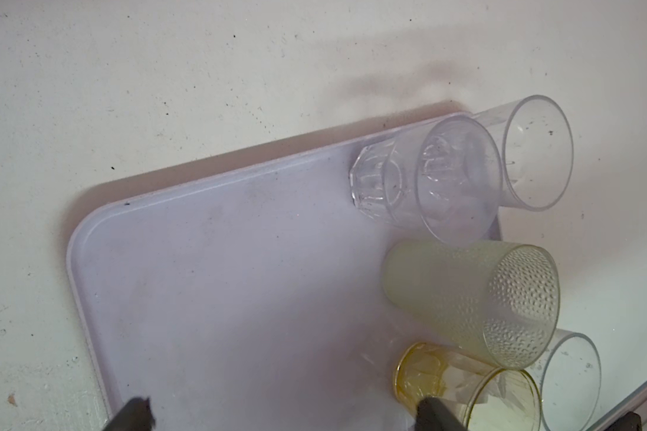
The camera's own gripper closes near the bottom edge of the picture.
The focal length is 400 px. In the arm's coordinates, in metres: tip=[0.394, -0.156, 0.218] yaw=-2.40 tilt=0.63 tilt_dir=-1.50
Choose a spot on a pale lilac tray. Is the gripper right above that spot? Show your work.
Pale lilac tray: pixel (239, 316)
Spot straight below the gripper: (161, 282)
Offset right in the image ≈ 0.057 m
Offset up in the image ≈ -0.029 m
Image right, in the arm's axes = (cos(yaw), sin(yaw)) = (cos(-2.40), sin(-2.40)) = (-0.737, -0.675)
Image up, in the arm's axes = (-sin(yaw), cos(yaw)) = (0.675, -0.737)
Move = offset right · image right + offset up · image up = 0.057 · (-0.737, -0.675) + (-0.029) · (0.675, -0.737) = (-0.062, -0.017) m
Goal = tip + move = (0.394, -0.156) + (-0.062, -0.017) = (0.332, -0.173) m
Length of the move = √((-0.062)² + (-0.017)²) = 0.064 m
Lined up (within 0.02 m)? 0.064 ≥ 0.02, so no
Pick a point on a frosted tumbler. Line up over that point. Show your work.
Frosted tumbler: pixel (482, 292)
Spot straight below the gripper: (161, 282)
Offset right in the image ≈ 0.180 m
Offset up in the image ≈ -0.002 m
Image right, in the arm's axes = (cos(yaw), sin(yaw)) = (cos(-2.40), sin(-2.40)) = (-0.737, -0.675)
Image up, in the arm's axes = (-sin(yaw), cos(yaw)) = (0.675, -0.737)
Move = offset right · image right + offset up · image up = 0.180 · (-0.737, -0.675) + (-0.002) · (0.675, -0.737) = (-0.134, -0.120) m
Goal = tip + move = (0.394, -0.156) + (-0.134, -0.120) = (0.260, -0.276) m
Length of the move = √((-0.134)² + (-0.120)²) = 0.180 m
Lined up already (within 0.02 m)? 0.180 ≥ 0.02, so no
